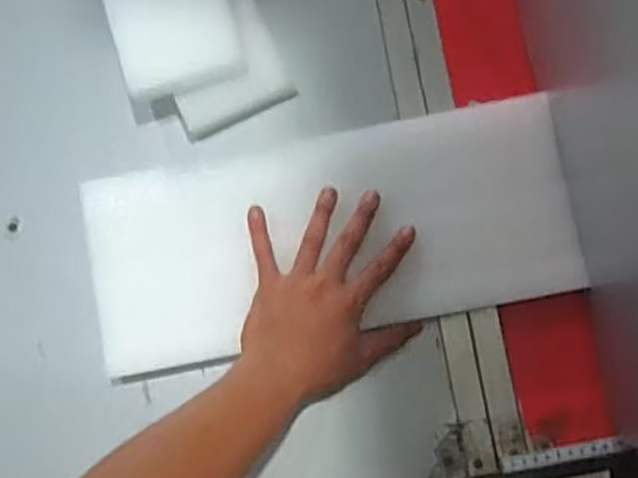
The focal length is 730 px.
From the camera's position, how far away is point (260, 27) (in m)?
0.667

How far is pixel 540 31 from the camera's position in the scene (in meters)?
0.643

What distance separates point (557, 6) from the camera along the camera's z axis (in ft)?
2.050

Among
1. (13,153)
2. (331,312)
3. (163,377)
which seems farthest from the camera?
(13,153)

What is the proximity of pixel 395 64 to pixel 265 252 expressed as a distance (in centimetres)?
21.7

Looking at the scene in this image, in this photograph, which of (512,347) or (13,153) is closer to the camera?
(512,347)

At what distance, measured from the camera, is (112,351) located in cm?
63.9

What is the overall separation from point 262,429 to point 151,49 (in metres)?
0.342

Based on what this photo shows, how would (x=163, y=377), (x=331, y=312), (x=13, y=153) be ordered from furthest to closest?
(x=13, y=153), (x=163, y=377), (x=331, y=312)

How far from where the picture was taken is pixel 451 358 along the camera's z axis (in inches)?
24.98

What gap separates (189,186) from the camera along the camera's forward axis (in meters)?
0.667

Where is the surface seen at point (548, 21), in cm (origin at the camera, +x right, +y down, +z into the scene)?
(20.3, -19.2, 63.5)

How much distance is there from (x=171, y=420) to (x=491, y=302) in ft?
0.956

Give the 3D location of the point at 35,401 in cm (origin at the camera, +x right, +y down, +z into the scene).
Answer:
(-25.3, 14.6, 67.8)

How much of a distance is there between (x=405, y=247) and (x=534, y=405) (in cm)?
17.9

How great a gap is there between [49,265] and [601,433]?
1.693 ft

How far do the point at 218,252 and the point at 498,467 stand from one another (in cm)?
30.5

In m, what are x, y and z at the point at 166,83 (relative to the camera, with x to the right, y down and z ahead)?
(-0.133, -0.136, 0.656)

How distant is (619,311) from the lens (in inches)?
23.91

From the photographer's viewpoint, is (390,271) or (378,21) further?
(378,21)

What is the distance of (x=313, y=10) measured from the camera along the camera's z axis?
692 mm

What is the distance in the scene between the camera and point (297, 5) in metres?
0.693

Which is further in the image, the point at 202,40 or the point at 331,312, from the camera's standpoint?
the point at 202,40
